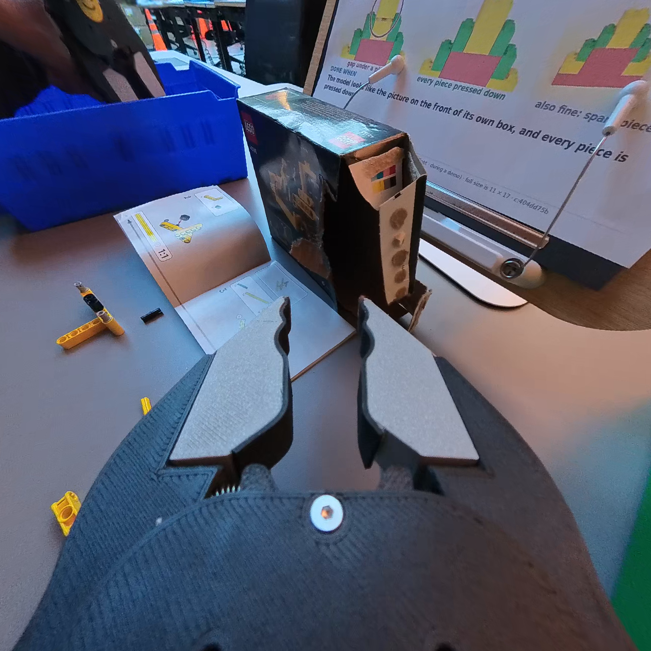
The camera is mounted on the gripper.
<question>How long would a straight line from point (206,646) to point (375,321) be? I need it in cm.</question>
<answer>approx. 10cm</answer>
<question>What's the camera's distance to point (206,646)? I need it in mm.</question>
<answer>approx. 36mm</answer>
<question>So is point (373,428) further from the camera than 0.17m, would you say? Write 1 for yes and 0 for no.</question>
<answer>0</answer>
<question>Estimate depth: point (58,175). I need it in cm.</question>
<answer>approx. 29cm</answer>
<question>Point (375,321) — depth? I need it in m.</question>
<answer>approx. 0.11m</answer>
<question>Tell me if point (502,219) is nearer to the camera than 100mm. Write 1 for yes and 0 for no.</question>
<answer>0</answer>
